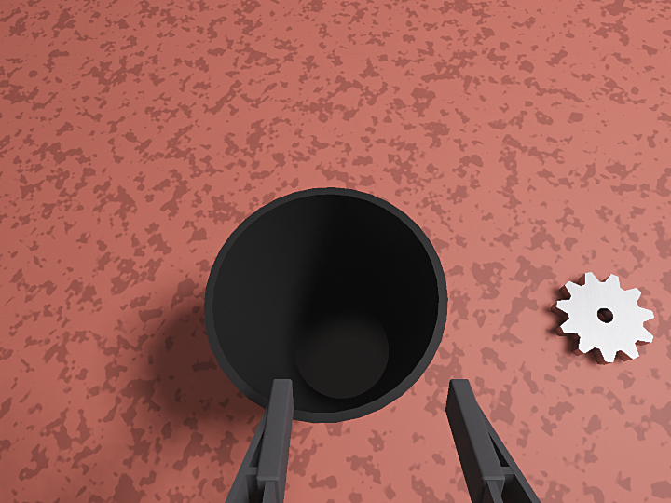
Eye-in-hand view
Give me the depth of the gear near column 614, row 311. Give it in m. Roughly is fine. Digits only. Answer: 0.24
What's the range from the camera to the cup near column 326, row 303 (m)? Roughly is fine. Digits only. Answer: 0.26
Is pixel column 405, row 353 more in the foreground than pixel column 90, row 395? (Y/N) Answer: Y
closer to camera: pixel column 321, row 151 or pixel column 345, row 203? Answer: pixel column 345, row 203
please estimate depth for pixel column 128, row 488
Give it in m. Roughly is fine. Digits only. Answer: 0.23
